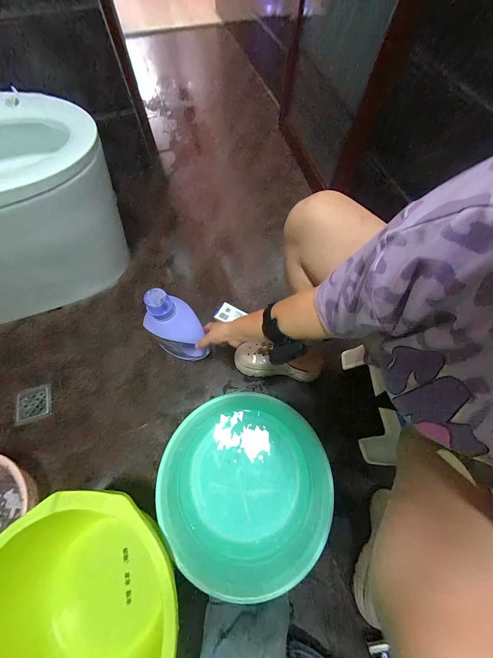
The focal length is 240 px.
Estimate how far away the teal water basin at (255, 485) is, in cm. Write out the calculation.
Edges: (244, 391), (244, 604)
Physical span: about 52.6 cm
Span in pixels = 604 - 391 = 213 px
Depth = focal length * physical span / span in pixels = 240 * 52.6 / 213 = 59.3 cm
